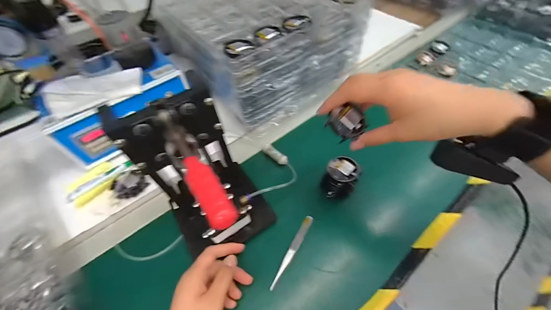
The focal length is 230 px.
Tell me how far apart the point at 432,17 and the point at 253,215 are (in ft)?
2.784

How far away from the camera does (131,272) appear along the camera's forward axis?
338mm

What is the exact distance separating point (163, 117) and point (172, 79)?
0.294 m

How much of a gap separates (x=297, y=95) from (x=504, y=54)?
1.979ft

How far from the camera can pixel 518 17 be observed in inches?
24.80

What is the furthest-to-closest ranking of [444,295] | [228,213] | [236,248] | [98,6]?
[444,295] → [98,6] → [236,248] → [228,213]

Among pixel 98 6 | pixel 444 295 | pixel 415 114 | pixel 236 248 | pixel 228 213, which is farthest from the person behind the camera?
pixel 444 295

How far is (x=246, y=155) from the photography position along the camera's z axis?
440 mm

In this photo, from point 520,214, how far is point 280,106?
1219 millimetres

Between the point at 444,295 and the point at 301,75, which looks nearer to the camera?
the point at 301,75

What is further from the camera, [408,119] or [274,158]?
[274,158]

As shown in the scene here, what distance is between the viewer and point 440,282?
919 millimetres

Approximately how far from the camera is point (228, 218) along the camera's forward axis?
0.510 ft

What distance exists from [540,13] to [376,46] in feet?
1.261

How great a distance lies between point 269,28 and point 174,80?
7.63 inches

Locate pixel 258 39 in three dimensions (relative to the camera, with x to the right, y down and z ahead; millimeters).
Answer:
(-28, -183, 371)

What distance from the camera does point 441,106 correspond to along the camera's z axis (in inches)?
7.73

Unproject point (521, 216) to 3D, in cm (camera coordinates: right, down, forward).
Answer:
(105.7, 26.3, 100.0)

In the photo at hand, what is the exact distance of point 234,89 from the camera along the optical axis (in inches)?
14.72

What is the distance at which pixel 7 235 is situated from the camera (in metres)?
0.364

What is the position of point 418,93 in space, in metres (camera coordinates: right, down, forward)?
(0.125, -0.054, 0.204)

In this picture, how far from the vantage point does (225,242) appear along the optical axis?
0.319m

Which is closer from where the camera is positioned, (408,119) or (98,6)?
(408,119)
